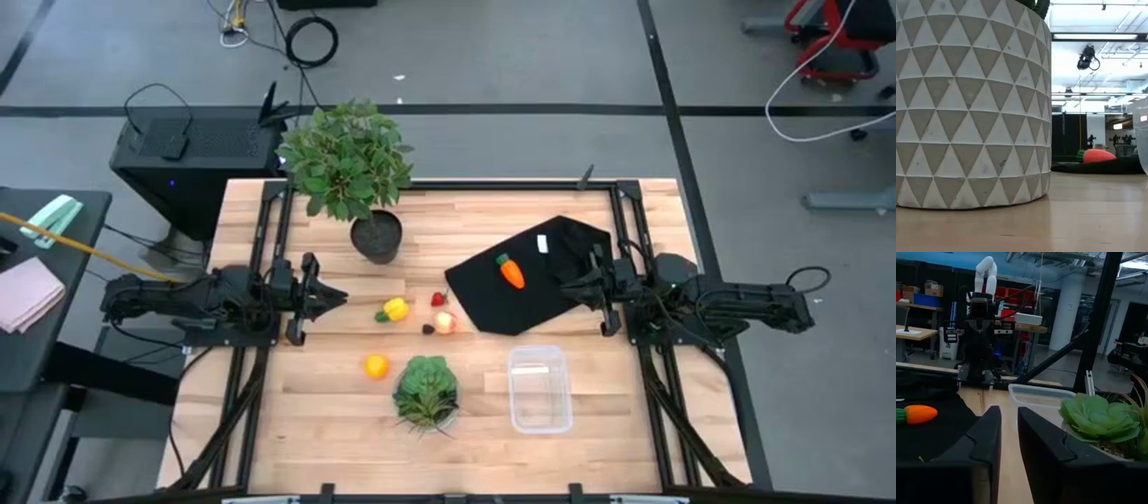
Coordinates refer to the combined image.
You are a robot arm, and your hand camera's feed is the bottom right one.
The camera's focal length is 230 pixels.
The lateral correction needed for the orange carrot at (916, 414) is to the left.
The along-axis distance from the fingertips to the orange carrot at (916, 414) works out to 32.6 centimeters.
